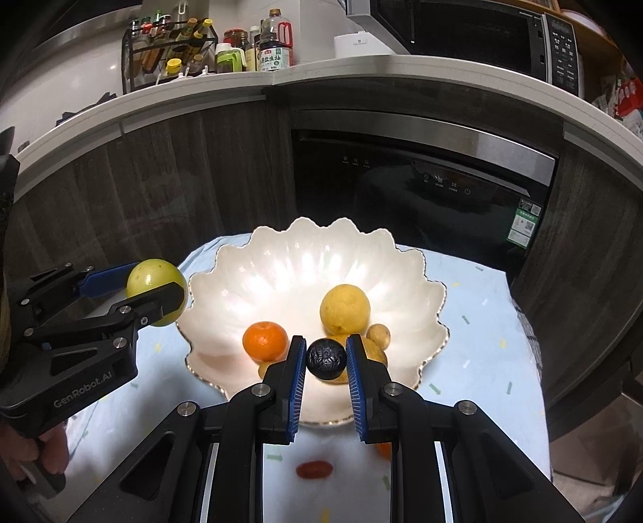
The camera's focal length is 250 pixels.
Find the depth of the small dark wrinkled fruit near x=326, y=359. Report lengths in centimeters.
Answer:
Approximately 11.1 cm.
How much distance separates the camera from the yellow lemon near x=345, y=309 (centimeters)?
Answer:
Estimated at 24.3 cm.
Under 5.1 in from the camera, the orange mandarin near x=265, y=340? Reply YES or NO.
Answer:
NO
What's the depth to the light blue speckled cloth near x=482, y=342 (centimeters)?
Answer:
25.2 cm or so.
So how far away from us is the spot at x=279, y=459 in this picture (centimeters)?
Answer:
Approximately 17.3 cm.
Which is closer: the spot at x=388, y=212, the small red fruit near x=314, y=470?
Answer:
The small red fruit near x=314, y=470 is in front.
